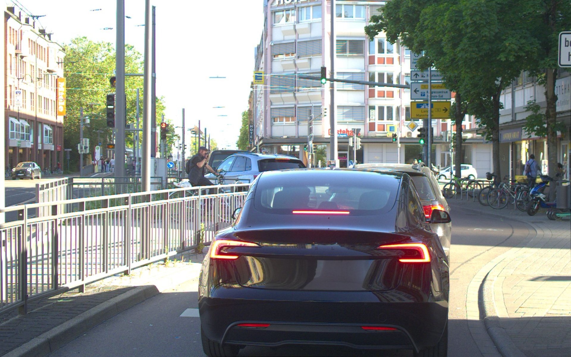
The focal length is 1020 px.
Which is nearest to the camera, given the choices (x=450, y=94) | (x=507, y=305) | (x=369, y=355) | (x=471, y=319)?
(x=369, y=355)

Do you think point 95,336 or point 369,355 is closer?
point 369,355

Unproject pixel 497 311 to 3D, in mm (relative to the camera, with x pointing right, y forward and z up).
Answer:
(2148, 10216, -1364)

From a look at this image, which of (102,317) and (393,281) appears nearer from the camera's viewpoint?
(393,281)

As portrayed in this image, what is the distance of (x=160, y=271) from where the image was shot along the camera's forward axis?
490 inches

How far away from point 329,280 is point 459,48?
75.4 feet

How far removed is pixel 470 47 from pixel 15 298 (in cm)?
2121

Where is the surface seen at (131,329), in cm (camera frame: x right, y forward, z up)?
(-134, 903, -136)

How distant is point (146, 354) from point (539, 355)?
307cm

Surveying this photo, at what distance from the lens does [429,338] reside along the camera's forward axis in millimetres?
6839

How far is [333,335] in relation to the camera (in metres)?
6.78

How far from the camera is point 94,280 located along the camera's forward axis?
1040 centimetres

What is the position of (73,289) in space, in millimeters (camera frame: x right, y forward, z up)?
(-2025, 9819, -1100)

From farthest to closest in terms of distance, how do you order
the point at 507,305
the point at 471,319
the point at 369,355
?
the point at 507,305 > the point at 471,319 > the point at 369,355

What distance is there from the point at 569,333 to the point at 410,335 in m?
2.72

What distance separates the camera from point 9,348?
7.51 metres

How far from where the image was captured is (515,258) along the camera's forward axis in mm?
15791

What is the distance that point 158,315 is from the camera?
32.4 feet

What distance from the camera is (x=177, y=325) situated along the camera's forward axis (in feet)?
30.4

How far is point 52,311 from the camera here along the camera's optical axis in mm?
9235

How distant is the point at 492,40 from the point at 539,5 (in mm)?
1605

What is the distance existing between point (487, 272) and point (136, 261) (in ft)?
16.3

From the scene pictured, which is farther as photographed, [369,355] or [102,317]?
[102,317]
